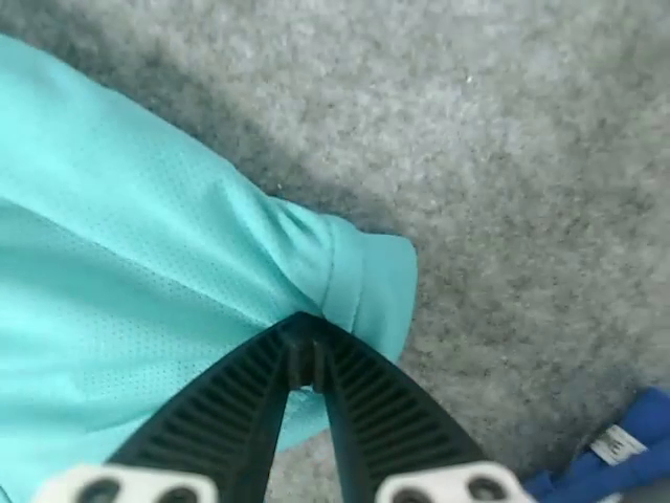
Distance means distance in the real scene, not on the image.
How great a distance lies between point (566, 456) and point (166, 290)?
0.13 metres

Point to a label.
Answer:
[618, 443]

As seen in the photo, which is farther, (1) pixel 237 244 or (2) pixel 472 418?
(2) pixel 472 418

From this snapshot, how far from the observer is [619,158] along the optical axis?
0.382ft

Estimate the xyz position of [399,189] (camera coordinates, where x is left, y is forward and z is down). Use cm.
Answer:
(-1.3, 11.7, -1.6)

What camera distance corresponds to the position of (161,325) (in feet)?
0.39

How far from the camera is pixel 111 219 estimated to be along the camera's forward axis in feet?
0.36

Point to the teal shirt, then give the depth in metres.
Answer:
(158, 272), 0.115 metres

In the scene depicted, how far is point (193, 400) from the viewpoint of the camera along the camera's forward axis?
0.09m

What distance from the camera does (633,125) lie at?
0.11 meters

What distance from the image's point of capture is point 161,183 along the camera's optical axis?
10.6cm

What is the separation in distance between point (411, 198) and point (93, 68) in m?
0.08

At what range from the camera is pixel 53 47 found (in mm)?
101

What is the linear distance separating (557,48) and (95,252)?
4.61 inches

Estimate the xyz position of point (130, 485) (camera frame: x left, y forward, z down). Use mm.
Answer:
(32, 71, 35)

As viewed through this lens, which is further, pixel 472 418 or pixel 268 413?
pixel 472 418

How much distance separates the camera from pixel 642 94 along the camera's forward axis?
0.11 meters
